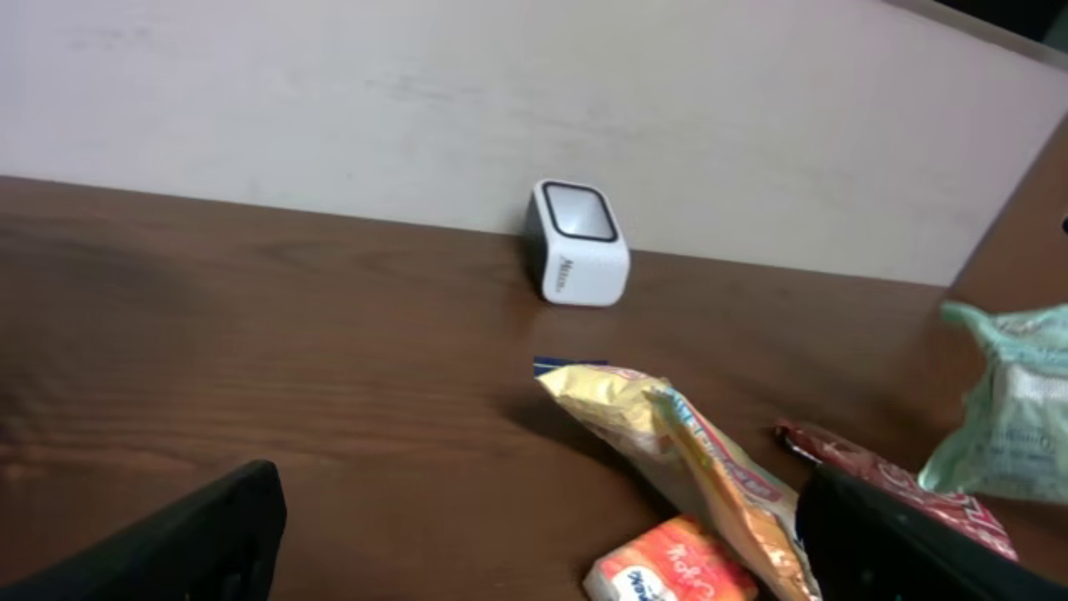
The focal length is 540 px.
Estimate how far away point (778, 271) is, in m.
0.78
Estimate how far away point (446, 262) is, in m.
0.55
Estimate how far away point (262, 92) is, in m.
0.51
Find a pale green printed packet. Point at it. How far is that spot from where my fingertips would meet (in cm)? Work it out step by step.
Where the fingertips would meet: pixel (532, 493), depth ≈ 9.5 cm
Pale green printed packet: pixel (998, 458), depth ≈ 18.9 cm
Forward = object depth - fingertip depth = 18.9 - 9.5 = 9.4 cm
Right of the fingertips ≈ 16.3 cm
Down from the fingertips ≈ 2.2 cm
Straight-line distance = sqrt(forward^2 + right^2 + down^2) = sqrt(9.4^2 + 16.3^2 + 2.2^2) = 18.9 cm
